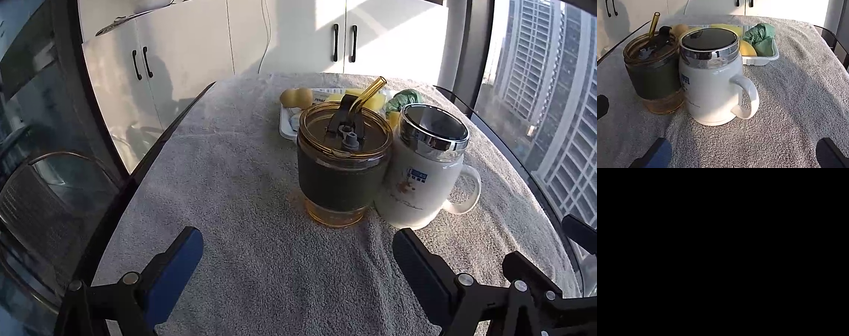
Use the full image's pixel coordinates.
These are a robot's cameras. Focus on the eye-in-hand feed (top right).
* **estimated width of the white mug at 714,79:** 0.081 metres
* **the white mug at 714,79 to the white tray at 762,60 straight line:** 0.170 metres
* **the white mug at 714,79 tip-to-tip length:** 0.137 metres
